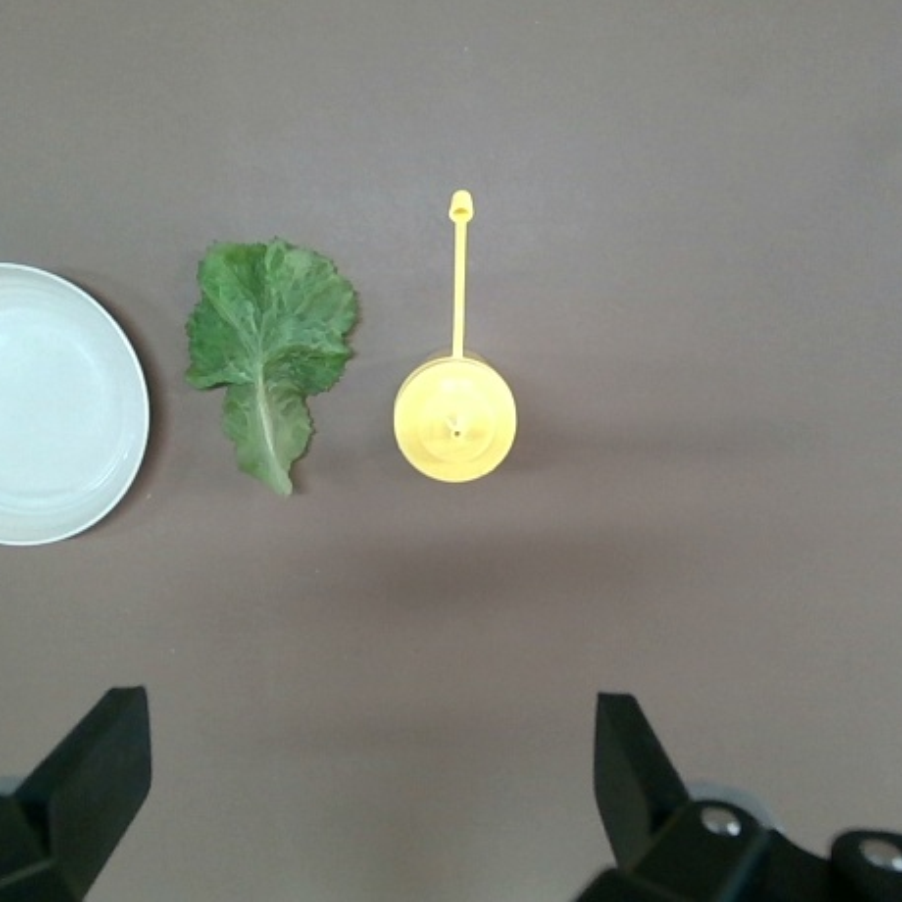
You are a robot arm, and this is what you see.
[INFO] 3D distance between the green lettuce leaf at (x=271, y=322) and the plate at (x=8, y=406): 0.205 m
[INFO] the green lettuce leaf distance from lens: 0.520 m
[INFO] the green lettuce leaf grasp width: 0.109 m
